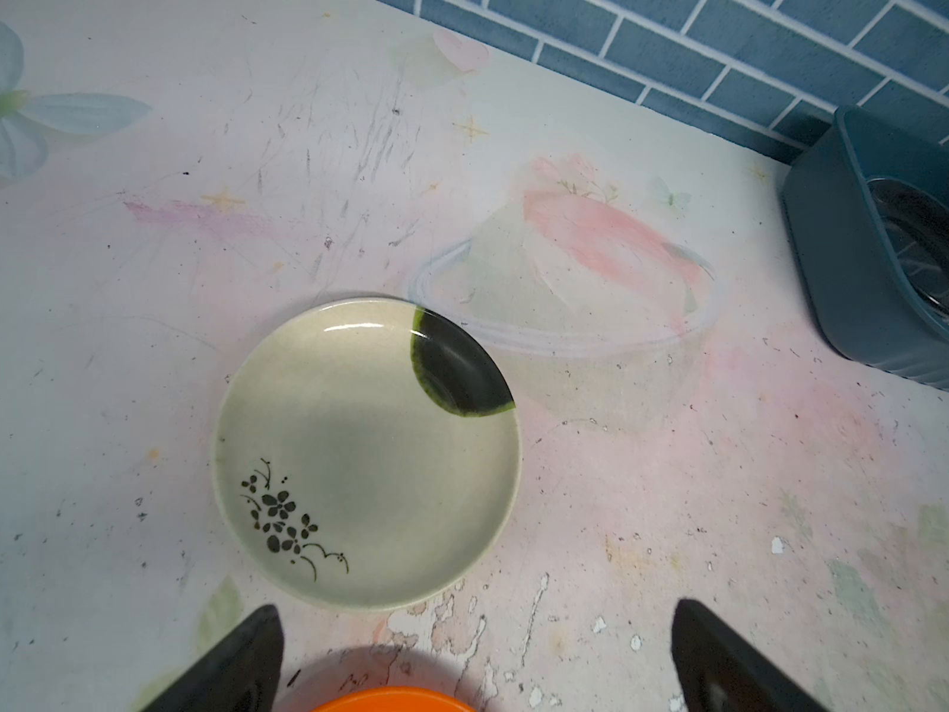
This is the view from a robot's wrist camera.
- Am I to the right of the cream plate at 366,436, meaning I should slide left? Answer yes or no.
- yes
- how far do I still have to push forward to be even with the cream plate
Tell me briefly.
- 125 millimeters or so.
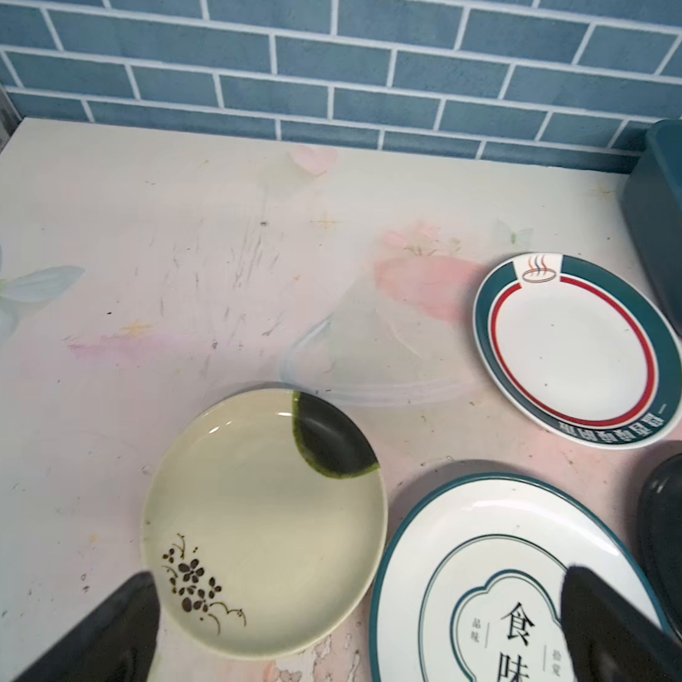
- Am I to the right of the cream plate at 265,505, meaning I should slide left? Answer yes or no.
- yes
- how far do I still have to push forward to be even with the teal-rimmed plate at 579,347
Tell me briefly.
- 265 millimeters or so.
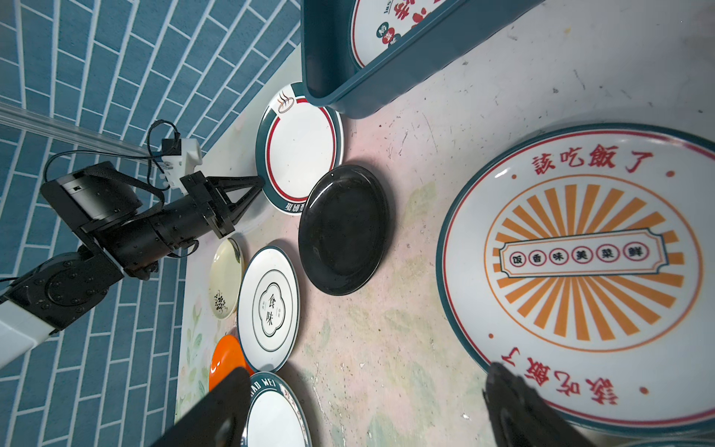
- Am I to the right of the black plate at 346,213, meaning I should slide left? Answer yes or no.
- yes
- how far do I still have to push forward to be even with the black plate
Tell me briefly.
- 239 millimeters or so.
